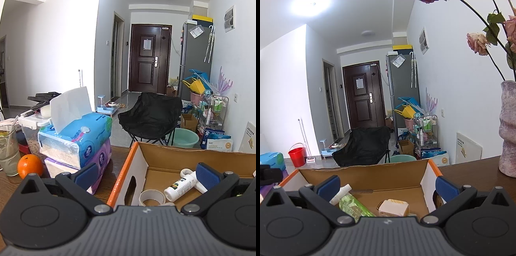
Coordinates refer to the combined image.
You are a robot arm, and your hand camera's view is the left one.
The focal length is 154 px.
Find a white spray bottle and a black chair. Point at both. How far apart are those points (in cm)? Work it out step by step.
White spray bottle: pixel (180, 187), depth ~ 24.9 cm
Black chair: pixel (150, 116), depth ~ 152.0 cm
Difference in the image plane ~ 20.3 cm
Depth difference = 152.0 - 24.9 = 127.1 cm
Distance = sqrt(difference in the image plane**2 + depth difference**2) = sqrt(20.3**2 + 127.1**2) = 128.7 cm
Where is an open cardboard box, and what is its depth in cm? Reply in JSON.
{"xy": [199, 156], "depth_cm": 30.6}
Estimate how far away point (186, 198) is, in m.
0.26
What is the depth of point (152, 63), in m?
4.07
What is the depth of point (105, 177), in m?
0.30
